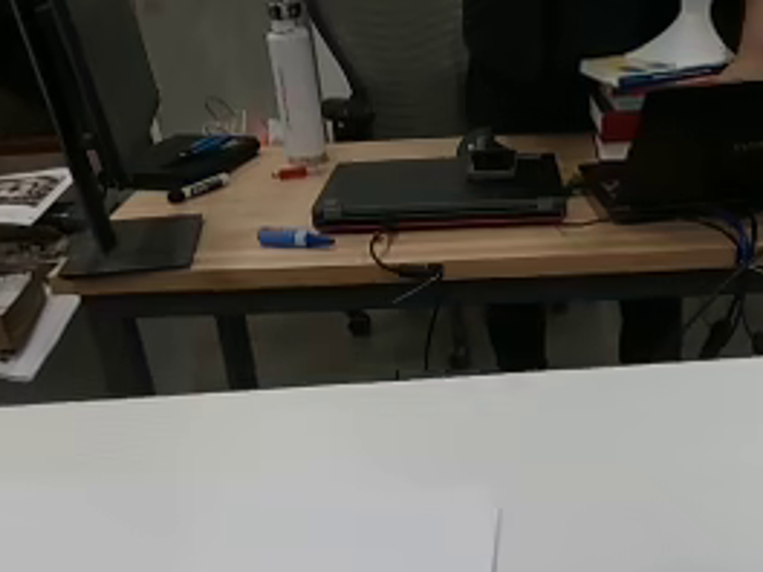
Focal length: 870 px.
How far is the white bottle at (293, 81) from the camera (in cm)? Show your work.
Actual size: about 7.1 cm
Edges: (274, 85), (317, 78)
Size in pixels = sqrt((317 - 274)^2 + (85 - 78)^2) = 44 px
Distance = focal length * actual size / size in pixels = 870 * 7.1 / 44 = 140.4 cm
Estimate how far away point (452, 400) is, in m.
0.654
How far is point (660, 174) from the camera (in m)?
1.151
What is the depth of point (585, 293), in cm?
117.5
